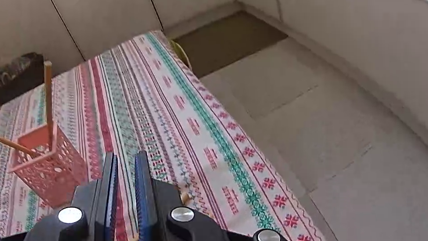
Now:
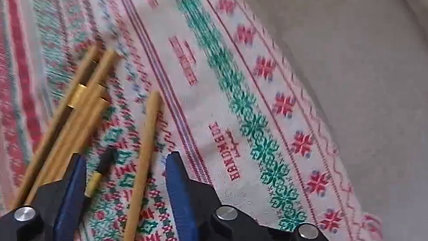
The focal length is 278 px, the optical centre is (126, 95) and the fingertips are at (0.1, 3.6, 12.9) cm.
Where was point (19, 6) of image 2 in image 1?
[116, 158]
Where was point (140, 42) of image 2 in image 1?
[204, 190]
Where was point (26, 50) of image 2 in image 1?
[120, 188]
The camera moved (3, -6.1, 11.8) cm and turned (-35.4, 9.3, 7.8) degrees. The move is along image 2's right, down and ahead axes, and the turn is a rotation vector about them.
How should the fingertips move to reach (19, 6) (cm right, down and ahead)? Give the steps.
Match in image 1: (116, 158)
Lens distortion: too large to triangulate
Estimated depth ~ 28.6 cm
Right of the camera ~ -12.0 cm
Down from the camera ~ -10.1 cm
From the fingertips = (right, down, depth) - fingertips = (-12.0, -10.1, 28.6) - (0.1, 3.6, 12.9) = (-12.1, -13.7, 15.7) cm
Would the fingertips close on that exact spot? no
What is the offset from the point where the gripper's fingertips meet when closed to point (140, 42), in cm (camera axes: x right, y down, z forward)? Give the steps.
Match in image 1: (204, 190)
Lens distortion: too large to triangulate
Estimated depth ~ 21.7 cm
Right of the camera = (x - centre x) * depth / focal length = (140 - 126) * 21.7 / 278 = 1.1 cm
Down from the camera = (y - centre y) * depth / focal length = (42 - 95) * 21.7 / 278 = -4.1 cm
From the fingertips = (right, down, depth) - fingertips = (1.1, -4.1, 21.7) - (0.1, 3.6, 12.9) = (1.0, -7.7, 8.8) cm
Would the fingertips close on that exact spot? no
